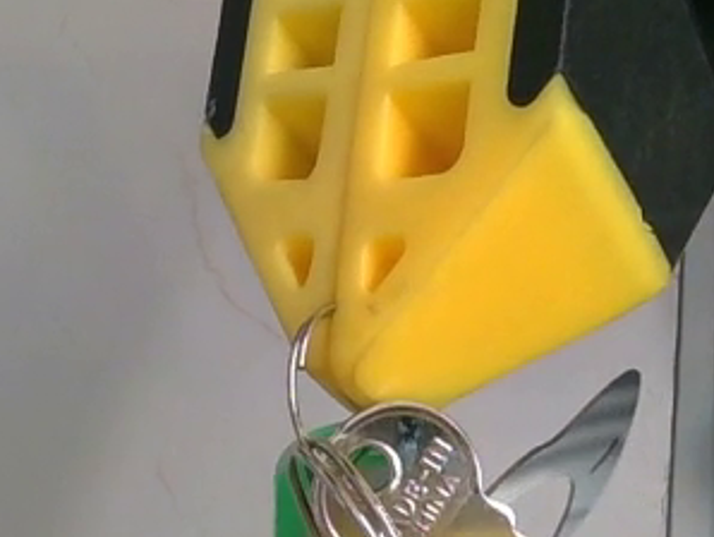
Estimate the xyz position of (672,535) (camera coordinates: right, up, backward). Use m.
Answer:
(0.157, -0.133, -0.458)

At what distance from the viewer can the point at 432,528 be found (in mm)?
105

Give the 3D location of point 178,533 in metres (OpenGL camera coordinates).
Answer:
(-0.091, -0.135, -0.485)

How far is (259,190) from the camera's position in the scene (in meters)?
0.114

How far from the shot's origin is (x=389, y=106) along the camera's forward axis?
10.4 centimetres

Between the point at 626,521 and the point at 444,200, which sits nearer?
the point at 444,200

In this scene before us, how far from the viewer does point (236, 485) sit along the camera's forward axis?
0.499 metres

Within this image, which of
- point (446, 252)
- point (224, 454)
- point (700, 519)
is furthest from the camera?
point (224, 454)

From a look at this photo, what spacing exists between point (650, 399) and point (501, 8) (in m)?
0.446

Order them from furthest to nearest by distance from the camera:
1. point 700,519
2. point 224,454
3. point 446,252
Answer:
point 224,454 → point 700,519 → point 446,252

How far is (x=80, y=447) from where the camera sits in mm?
523

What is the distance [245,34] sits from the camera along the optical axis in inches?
4.76

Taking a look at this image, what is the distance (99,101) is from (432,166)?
63.9 cm

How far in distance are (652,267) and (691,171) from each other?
18 millimetres

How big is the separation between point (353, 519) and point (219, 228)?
52.5 centimetres

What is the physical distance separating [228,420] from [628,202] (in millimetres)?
443

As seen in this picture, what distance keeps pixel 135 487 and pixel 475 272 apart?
44.2cm

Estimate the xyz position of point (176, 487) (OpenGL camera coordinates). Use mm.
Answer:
(-95, -116, -501)

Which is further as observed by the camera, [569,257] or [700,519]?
[700,519]

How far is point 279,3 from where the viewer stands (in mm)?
118

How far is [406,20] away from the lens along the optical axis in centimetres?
10.6

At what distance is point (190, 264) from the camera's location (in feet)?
1.959
